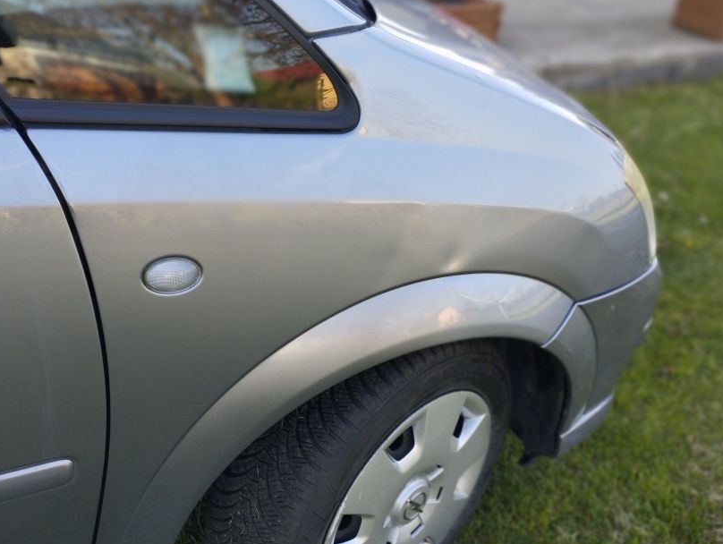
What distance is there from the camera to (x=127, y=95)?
257 cm

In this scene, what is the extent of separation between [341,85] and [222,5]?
1.63 meters

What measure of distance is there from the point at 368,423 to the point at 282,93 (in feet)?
3.96

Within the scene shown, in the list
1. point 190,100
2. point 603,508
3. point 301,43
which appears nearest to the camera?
point 301,43

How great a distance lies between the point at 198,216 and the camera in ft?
3.79

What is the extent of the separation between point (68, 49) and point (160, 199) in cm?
159

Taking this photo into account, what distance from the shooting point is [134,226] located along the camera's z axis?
1.11m

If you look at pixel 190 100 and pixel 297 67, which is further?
pixel 190 100

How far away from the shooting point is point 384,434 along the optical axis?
146 cm

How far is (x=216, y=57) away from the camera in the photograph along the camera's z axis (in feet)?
9.51

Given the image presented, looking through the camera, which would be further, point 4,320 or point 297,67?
point 297,67

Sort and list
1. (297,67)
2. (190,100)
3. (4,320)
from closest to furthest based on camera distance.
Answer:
(4,320)
(297,67)
(190,100)

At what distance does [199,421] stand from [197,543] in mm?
710

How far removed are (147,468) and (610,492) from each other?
144 cm

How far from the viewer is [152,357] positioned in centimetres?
118

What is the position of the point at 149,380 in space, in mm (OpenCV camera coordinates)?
(-340, 175, 1198)

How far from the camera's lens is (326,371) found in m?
1.30

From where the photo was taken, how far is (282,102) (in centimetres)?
228

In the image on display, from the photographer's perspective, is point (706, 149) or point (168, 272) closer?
point (168, 272)

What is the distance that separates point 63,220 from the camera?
1.07 m

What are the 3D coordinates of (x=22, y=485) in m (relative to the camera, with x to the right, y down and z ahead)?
(-0.53, 0.34, 1.17)

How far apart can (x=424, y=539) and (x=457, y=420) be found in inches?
12.8

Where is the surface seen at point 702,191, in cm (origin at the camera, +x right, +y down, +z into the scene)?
(174, -41, 392)
